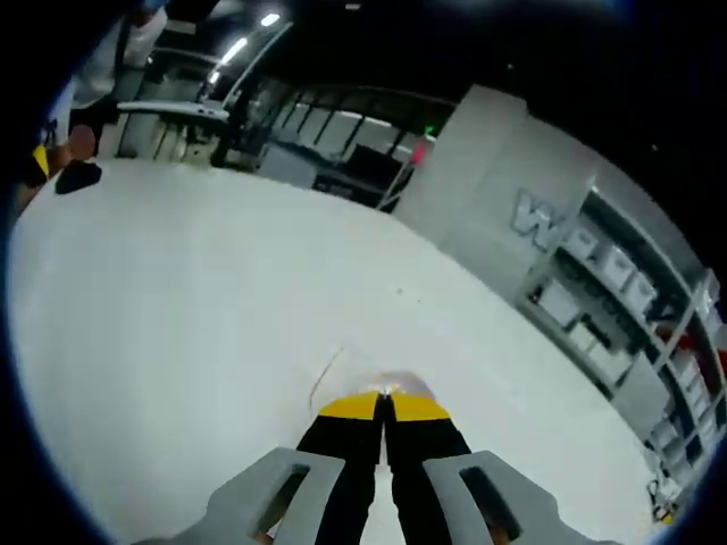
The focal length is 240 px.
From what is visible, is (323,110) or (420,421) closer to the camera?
(420,421)

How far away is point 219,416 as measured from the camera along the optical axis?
0.098 m

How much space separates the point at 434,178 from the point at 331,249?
2.471 m

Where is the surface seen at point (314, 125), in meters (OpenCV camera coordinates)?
(-1.428, -3.440, 4.364)

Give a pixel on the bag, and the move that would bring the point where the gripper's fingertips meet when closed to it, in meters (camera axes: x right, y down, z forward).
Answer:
(354,382), offset (-0.030, 0.025, 0.052)

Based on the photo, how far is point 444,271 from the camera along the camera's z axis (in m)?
0.657

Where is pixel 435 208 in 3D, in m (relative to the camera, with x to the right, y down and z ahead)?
(0.620, -0.800, 2.505)

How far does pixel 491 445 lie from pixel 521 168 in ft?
8.979

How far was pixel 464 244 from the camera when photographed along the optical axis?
8.131 ft

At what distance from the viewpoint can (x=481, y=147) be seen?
2.159 m

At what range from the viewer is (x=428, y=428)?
0.238ft

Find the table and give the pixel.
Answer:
(170,295)

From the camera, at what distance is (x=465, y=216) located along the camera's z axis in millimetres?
2411

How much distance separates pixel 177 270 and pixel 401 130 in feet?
13.424

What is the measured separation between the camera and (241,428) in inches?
3.95

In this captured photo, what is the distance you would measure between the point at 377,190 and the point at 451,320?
2.427 meters

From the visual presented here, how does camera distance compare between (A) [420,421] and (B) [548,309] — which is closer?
(A) [420,421]

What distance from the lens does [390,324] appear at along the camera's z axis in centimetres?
28.2

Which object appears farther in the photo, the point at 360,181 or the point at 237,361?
the point at 360,181
